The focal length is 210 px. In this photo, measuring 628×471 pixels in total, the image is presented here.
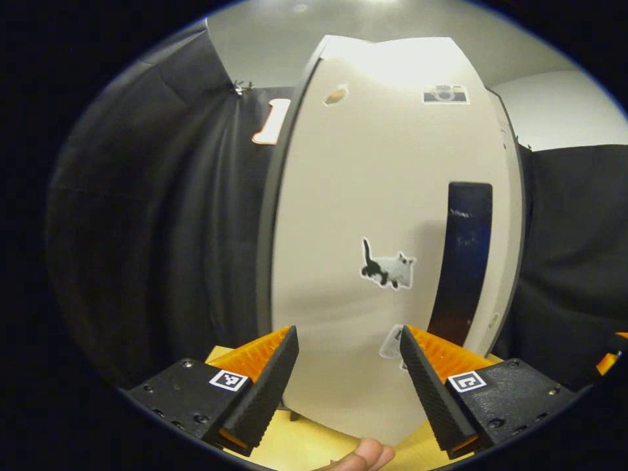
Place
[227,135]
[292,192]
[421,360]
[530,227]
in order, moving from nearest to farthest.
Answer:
1. [421,360]
2. [292,192]
3. [530,227]
4. [227,135]

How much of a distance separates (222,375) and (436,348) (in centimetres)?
11.2

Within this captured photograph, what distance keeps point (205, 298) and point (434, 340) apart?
2.820ft

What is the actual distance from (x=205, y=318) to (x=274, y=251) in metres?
0.721

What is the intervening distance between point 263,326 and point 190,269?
0.589 meters

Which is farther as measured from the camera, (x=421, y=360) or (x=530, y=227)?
(x=530, y=227)

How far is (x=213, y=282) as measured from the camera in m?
0.762

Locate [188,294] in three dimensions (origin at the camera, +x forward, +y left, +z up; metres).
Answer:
(0.665, 0.489, -0.244)

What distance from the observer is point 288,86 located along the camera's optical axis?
2.613ft

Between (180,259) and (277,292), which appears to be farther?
(180,259)

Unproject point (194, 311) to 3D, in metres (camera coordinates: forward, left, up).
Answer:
(0.678, 0.487, -0.327)

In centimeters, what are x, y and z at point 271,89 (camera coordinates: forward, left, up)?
(79.3, 26.1, 82.0)

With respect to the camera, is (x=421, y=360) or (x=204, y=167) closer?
(x=421, y=360)

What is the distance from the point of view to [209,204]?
2.486 ft

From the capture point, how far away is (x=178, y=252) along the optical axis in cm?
64.3

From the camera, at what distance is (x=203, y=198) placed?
2.408 ft

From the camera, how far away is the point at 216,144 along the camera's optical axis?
751mm

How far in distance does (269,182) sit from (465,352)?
270mm

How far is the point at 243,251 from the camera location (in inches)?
32.07

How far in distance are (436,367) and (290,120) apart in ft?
1.078

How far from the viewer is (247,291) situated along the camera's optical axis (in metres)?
0.815

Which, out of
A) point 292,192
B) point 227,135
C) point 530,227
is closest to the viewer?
point 292,192

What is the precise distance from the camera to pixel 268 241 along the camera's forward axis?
0.835 feet
